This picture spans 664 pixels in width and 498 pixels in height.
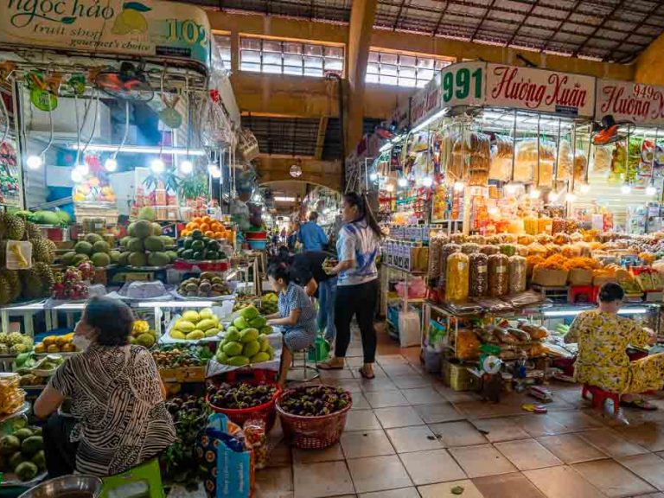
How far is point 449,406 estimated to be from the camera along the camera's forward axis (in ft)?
13.1

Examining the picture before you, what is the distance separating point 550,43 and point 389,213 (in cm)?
721

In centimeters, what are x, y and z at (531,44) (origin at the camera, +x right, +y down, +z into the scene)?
(590, -603, 1113)

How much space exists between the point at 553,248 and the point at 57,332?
6079 millimetres

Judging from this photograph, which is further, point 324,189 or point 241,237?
point 324,189

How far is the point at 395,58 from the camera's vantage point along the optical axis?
11.9 m

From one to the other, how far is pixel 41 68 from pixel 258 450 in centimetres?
396

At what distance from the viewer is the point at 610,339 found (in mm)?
3507

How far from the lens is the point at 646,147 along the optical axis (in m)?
5.66

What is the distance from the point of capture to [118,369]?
2134 mm

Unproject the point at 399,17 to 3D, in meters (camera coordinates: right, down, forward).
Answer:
(1.85, -6.25, 10.53)

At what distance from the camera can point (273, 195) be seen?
73.9 ft

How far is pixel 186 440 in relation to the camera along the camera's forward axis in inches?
113

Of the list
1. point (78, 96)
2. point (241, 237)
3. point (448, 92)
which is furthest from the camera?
point (241, 237)

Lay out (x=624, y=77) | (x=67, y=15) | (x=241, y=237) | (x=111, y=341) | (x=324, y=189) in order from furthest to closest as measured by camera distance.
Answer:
(x=324, y=189) → (x=624, y=77) → (x=241, y=237) → (x=67, y=15) → (x=111, y=341)

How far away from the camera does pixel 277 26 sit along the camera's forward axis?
36.0 feet

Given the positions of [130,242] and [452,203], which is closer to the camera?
[130,242]

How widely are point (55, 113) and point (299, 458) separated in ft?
22.3

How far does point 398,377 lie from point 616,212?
561 centimetres

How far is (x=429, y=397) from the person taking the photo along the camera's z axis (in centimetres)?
422

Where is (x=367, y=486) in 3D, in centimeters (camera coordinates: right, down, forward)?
(27, 169, 279)

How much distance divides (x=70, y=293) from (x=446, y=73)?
465 centimetres
